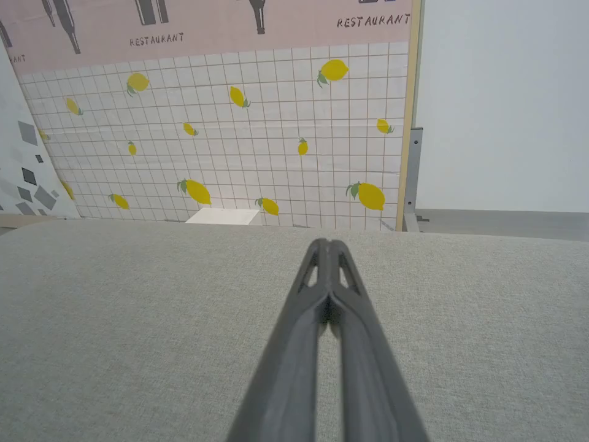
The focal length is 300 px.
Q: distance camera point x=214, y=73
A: It's roughly 34.4 inches from the lens.
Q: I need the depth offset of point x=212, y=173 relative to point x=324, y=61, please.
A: Depth difference is 9.9 inches.
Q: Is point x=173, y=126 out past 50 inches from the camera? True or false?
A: false
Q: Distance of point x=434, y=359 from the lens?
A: Close to 9.2 inches.
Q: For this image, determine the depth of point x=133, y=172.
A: Approximately 44.0 inches.
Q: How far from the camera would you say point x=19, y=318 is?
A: That's 13.2 inches.
